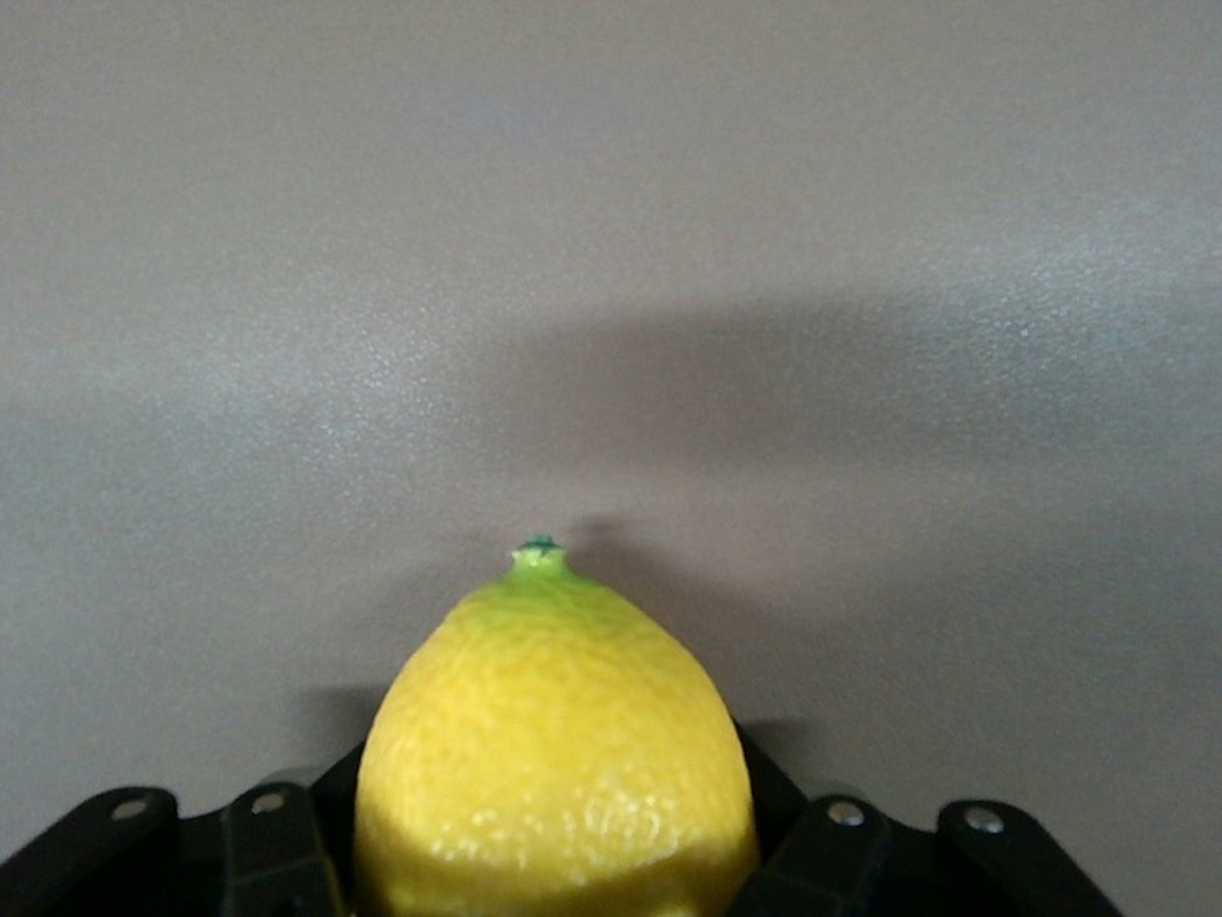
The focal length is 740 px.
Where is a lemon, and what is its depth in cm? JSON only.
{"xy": [554, 768], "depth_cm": 9.4}
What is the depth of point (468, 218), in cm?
13.8
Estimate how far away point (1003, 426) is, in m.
0.139
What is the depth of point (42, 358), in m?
0.142
